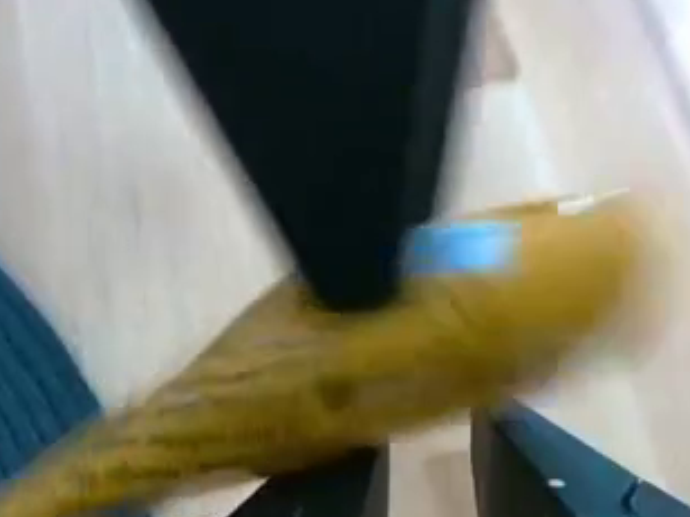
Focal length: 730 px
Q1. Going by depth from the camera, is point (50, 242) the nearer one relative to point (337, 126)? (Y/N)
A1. N

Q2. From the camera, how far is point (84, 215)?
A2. I'd say 185mm.

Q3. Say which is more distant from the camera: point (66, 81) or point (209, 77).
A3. point (66, 81)

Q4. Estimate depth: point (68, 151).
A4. That's 191mm.

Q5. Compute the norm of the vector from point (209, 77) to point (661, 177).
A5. Roughly 171mm.

